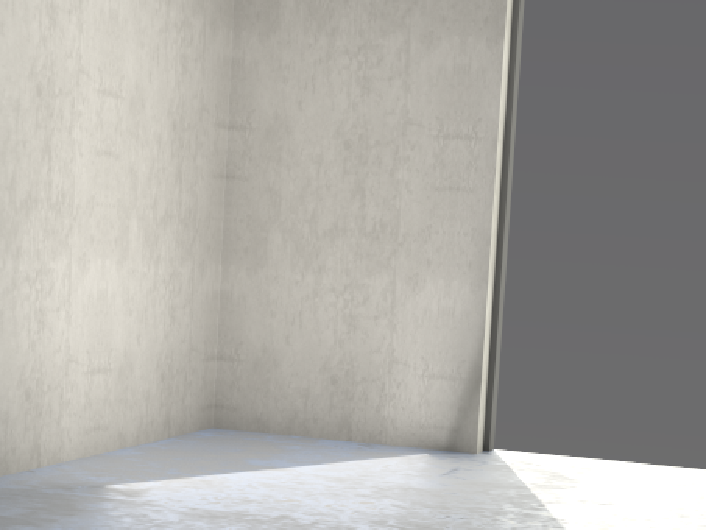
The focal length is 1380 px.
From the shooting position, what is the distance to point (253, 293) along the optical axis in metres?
6.06

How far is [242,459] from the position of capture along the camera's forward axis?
5217 millimetres

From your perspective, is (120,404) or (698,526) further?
(120,404)

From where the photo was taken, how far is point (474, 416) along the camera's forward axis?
5.74m

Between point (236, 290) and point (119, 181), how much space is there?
1030 millimetres

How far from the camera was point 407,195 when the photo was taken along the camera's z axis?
5.85 meters

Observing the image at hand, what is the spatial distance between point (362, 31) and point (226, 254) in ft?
3.66

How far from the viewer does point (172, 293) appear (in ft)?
18.6

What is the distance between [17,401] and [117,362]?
2.23 ft

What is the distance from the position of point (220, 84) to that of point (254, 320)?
1.01m

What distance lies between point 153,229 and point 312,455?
108 cm

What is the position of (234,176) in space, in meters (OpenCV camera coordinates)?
(-0.51, -0.37, 6.09)

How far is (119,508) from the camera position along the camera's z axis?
4072 mm

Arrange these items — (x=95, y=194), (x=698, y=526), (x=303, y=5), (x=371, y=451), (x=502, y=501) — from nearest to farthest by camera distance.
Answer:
(x=698, y=526)
(x=502, y=501)
(x=95, y=194)
(x=371, y=451)
(x=303, y=5)

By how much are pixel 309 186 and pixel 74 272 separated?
137cm

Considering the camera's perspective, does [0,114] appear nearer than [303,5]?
Yes

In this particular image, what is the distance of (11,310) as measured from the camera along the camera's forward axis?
4562 mm

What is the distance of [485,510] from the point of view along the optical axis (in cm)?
437

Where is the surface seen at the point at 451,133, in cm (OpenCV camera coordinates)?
(41, -54, 579)

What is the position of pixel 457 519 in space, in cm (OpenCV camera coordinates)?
(32, 78, 418)

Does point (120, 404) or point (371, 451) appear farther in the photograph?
point (371, 451)

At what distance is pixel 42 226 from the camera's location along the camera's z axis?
4.72 metres

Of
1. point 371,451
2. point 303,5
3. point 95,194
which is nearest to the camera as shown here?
point 95,194
